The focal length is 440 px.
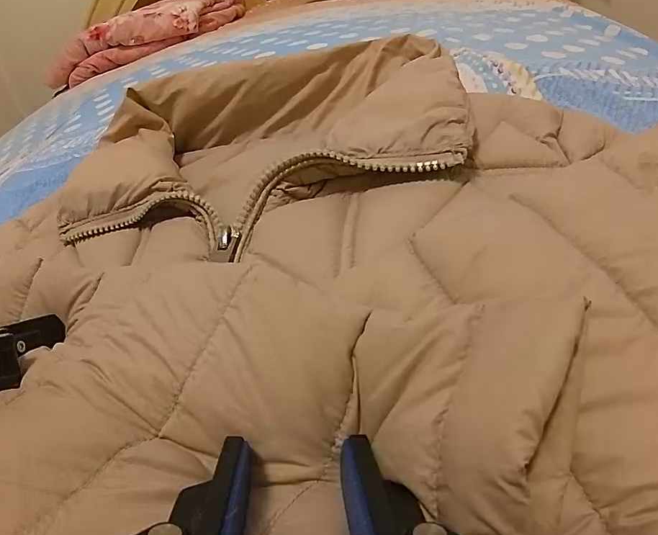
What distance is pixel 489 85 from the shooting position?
0.332 m

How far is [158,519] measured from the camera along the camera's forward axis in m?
0.088

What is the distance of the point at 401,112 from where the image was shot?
0.696 ft

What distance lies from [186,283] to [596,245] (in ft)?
0.431

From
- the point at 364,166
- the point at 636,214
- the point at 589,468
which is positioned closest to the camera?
the point at 589,468

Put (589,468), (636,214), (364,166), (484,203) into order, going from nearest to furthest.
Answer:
(589,468) < (636,214) < (484,203) < (364,166)

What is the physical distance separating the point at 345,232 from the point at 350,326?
0.200 feet

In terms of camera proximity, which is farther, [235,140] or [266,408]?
[235,140]

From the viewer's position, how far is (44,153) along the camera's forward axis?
0.522 m

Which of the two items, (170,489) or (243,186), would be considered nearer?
(170,489)

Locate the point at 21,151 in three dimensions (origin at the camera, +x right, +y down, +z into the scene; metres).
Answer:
(-0.515, -0.222, 0.612)

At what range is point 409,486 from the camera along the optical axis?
8.8 cm

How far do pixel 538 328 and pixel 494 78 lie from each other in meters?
0.319

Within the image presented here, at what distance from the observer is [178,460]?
10.5 centimetres

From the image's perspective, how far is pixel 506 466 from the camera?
76 mm

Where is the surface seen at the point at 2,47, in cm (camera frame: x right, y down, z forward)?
(-155.4, -118.5, 156.8)

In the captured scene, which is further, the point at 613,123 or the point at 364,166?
the point at 613,123

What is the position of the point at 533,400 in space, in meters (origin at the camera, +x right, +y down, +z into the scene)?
(0.043, 0.026, 0.082)

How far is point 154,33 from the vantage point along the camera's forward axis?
102.4cm

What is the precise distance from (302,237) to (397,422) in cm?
9.6

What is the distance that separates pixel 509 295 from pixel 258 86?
0.235 m

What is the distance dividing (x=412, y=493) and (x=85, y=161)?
0.284 m

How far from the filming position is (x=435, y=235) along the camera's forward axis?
14.4cm
